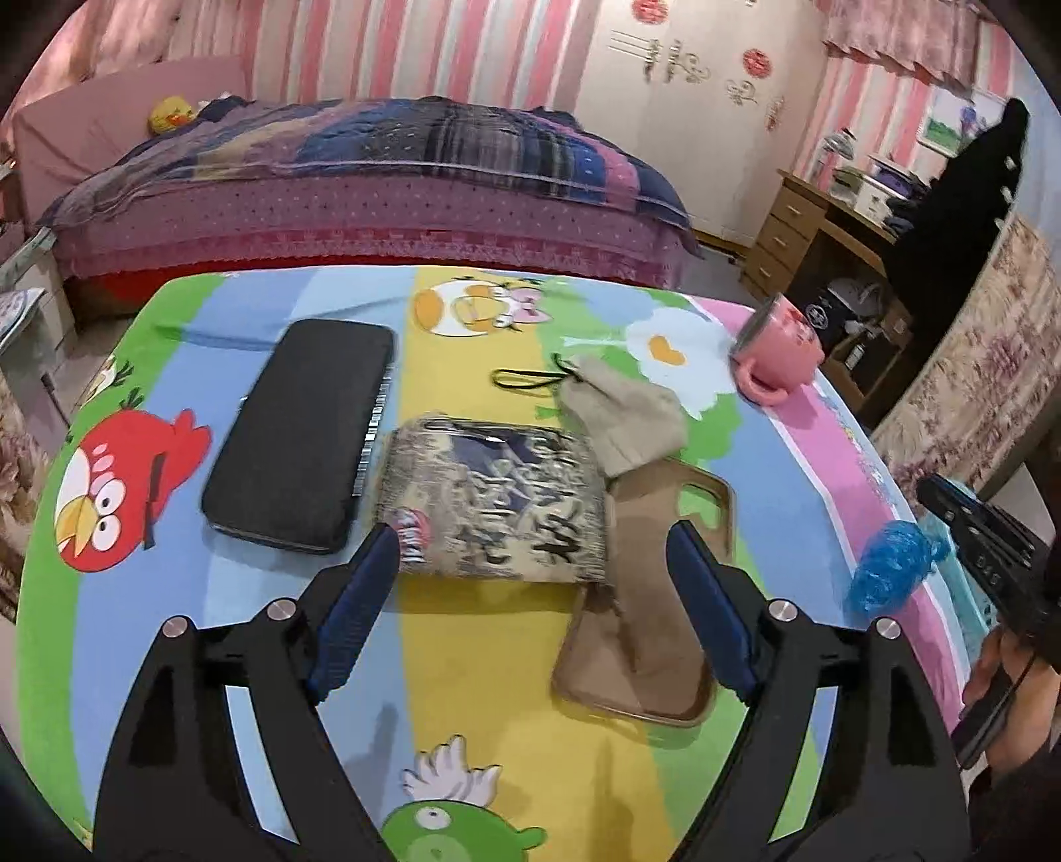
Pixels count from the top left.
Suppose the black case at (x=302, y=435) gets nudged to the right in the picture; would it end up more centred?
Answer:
yes
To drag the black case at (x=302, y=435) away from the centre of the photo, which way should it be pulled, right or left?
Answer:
left
